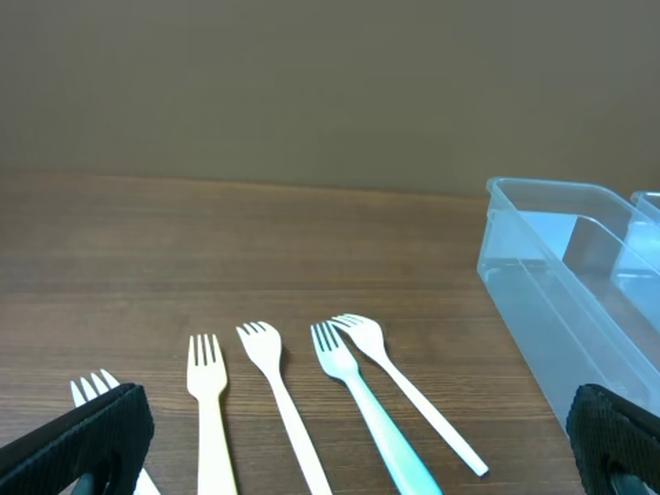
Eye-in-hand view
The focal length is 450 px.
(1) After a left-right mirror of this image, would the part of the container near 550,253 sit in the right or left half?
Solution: left
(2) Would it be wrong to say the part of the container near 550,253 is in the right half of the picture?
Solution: no
